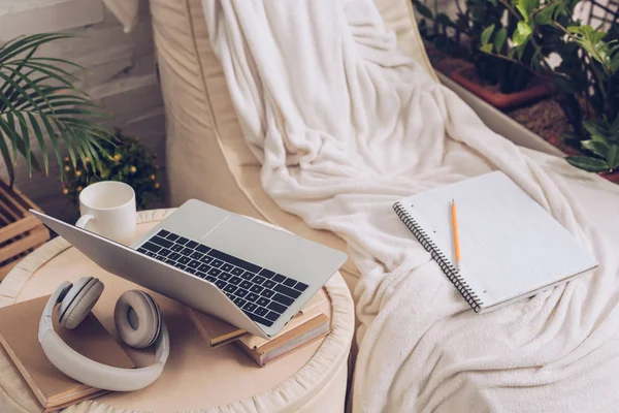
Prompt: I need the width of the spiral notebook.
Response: 0.6 feet

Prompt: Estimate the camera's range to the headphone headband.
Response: 4.1 feet

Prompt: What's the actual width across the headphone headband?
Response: 0.5 feet

